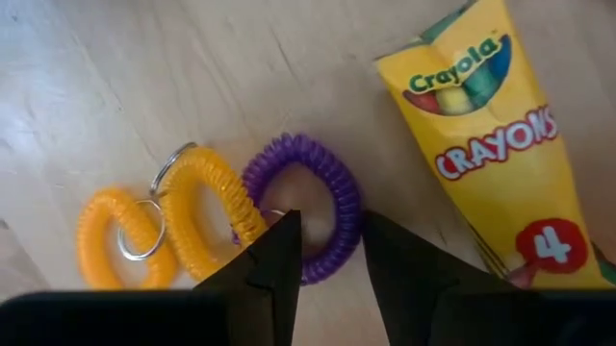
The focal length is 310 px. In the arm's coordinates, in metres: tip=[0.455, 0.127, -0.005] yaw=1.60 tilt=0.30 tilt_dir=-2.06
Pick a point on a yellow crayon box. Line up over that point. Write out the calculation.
Yellow crayon box: pixel (500, 153)
Where the gripper would land: (336, 224)
Offset right in the picture ≈ 0.042 m
Offset up in the picture ≈ 0.030 m
Picture right, in the arm's axes = (cos(yaw), sin(yaw)) = (cos(1.60), sin(1.60)) = (-0.029, 1.000)
Picture up, in the arm's axes = (-sin(yaw), cos(yaw)) = (-1.000, -0.029)
Move = offset right * picture right + offset up * picture up = 0.042 * (-0.029, 1.000) + 0.030 * (-1.000, -0.029) = (-0.031, 0.041) m
New position = tip + move = (0.455, 0.127) + (-0.031, 0.041) = (0.424, 0.168) m
Distance to move = sqrt((-0.031)^2 + 0.041^2) = 0.051 m
Lined up before the move (within 0.02 m)? 0.051 >= 0.02, so no
